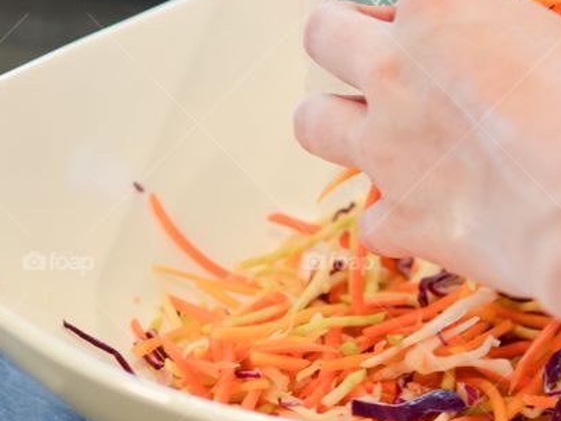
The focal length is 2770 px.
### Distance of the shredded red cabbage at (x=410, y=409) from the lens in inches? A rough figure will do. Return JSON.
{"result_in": 39}

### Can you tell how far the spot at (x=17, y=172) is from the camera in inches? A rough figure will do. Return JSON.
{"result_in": 43}

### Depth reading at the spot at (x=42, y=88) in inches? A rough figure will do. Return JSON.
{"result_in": 43}

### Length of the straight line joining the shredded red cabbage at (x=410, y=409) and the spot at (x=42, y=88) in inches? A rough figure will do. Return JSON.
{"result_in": 9}

